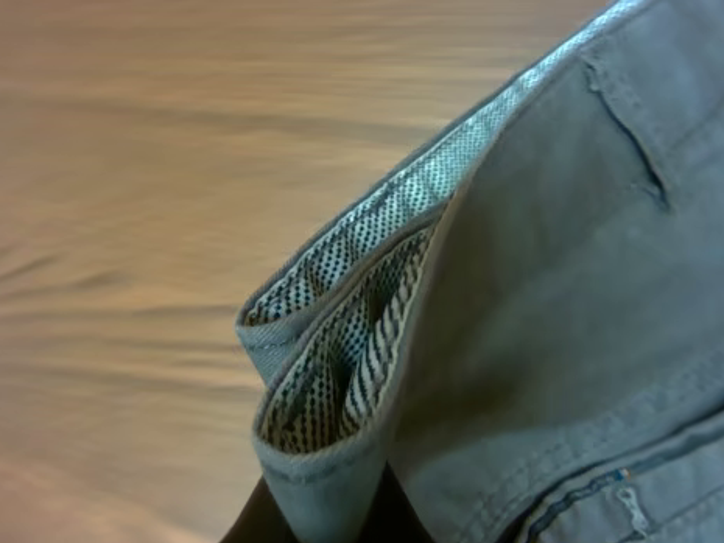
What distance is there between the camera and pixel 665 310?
0.19 m

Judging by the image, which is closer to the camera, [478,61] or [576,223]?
[576,223]

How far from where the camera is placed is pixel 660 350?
189 mm

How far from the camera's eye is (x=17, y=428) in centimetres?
27.2

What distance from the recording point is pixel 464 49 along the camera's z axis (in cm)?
21.6

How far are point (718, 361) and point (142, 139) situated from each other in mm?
269

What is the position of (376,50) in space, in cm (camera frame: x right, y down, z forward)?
(0.6, -9.9, 22.5)

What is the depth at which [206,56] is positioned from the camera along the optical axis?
247mm

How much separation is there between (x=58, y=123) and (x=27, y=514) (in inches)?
8.68

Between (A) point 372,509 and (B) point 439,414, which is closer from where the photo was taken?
(A) point 372,509

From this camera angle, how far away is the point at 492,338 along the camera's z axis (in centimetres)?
19.6

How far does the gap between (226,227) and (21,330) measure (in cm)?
14.3

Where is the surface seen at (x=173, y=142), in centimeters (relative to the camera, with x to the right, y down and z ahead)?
(-9.6, -6.6, 25.1)

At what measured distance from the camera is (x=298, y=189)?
0.766 feet

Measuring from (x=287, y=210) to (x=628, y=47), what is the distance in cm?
14.8

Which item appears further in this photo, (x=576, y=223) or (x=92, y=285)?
(x=92, y=285)

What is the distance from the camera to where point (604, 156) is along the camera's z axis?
0.623ft

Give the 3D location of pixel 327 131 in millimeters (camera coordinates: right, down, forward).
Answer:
(-16, -64, 230)

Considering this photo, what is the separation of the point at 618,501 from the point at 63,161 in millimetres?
307

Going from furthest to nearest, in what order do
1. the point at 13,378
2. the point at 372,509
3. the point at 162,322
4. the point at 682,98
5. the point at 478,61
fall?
the point at 13,378 → the point at 162,322 → the point at 478,61 → the point at 682,98 → the point at 372,509

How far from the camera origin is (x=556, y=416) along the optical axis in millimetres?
194

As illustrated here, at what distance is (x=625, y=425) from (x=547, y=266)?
64 mm

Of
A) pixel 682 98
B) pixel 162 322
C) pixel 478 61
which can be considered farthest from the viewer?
pixel 162 322
